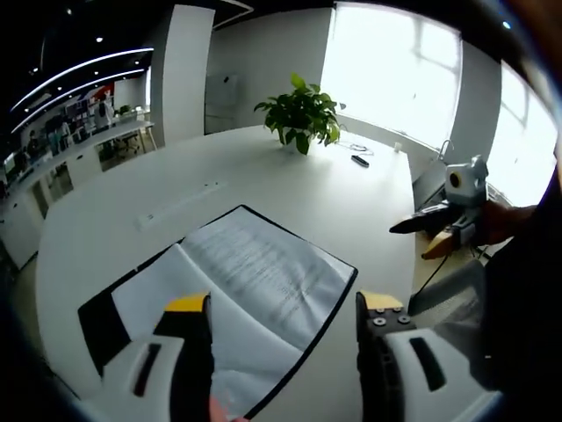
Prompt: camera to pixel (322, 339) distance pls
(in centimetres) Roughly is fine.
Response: The depth is 22 centimetres.

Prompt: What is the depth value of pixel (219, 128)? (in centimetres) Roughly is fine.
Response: About 317 centimetres from the camera.

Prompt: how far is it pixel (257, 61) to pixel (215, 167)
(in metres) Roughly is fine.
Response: approx 2.67 metres

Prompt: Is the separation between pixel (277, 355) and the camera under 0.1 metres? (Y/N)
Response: N

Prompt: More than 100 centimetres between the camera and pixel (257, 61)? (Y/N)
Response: Y

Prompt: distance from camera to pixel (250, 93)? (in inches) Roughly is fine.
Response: Around 98 inches.

